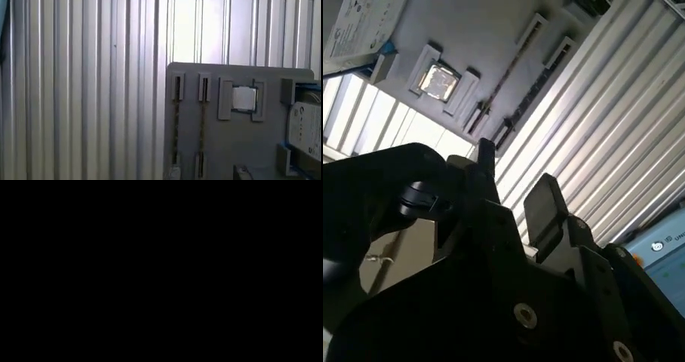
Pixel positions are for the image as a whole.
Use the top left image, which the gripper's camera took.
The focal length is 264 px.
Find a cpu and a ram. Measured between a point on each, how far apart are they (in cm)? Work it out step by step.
Cpu: pixel (243, 99), depth ≈ 35.8 cm
Ram: pixel (203, 127), depth ≈ 36.5 cm
Difference across the image ≈ 6.8 cm
Depth difference = 36.5 - 35.8 = 0.7 cm
Total distance = sqrt(difference across the image^2 + depth difference^2) = sqrt(6.8^2 + 0.7^2) = 6.8 cm
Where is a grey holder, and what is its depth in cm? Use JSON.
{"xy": [242, 147], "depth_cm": 37.0}
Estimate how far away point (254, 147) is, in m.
0.370
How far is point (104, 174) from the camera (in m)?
0.377
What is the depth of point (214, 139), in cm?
36.8
